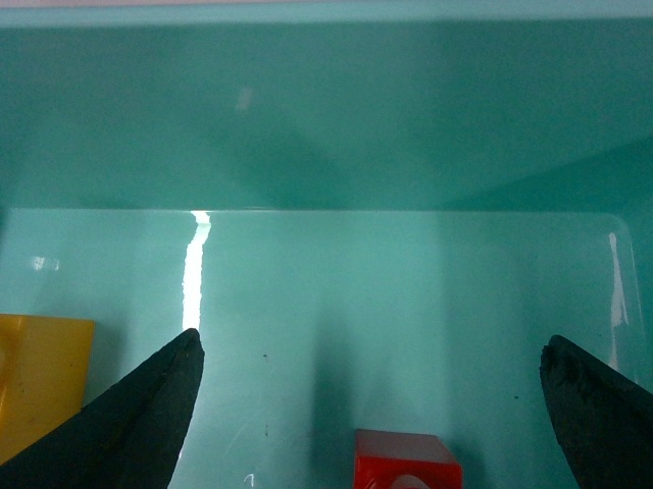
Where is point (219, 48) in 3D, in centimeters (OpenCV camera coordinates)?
(-2.3, -4.1, 8.1)

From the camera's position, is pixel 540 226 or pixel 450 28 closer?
pixel 450 28

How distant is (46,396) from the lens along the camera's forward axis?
0.443 feet

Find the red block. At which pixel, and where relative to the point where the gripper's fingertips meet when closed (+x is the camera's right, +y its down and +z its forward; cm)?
(407, 459), offset (1.2, 3.5, 1.4)

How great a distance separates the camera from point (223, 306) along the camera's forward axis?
0.542 feet

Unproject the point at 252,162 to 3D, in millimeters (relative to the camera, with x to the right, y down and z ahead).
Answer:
(-26, -30, 132)

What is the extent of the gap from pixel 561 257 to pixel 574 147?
0.059m

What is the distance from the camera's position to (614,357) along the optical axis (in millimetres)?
155

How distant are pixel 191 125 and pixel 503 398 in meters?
0.143

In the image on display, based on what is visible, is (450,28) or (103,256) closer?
(450,28)

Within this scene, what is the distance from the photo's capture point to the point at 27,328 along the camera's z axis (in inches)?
5.01

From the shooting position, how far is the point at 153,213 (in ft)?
0.571

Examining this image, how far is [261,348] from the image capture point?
0.162m

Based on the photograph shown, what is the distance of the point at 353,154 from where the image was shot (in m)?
0.125

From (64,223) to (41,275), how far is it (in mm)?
24

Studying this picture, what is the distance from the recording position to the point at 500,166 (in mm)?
130

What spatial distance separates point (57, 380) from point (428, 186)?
0.144 metres

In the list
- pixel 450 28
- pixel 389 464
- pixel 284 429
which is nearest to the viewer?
pixel 450 28
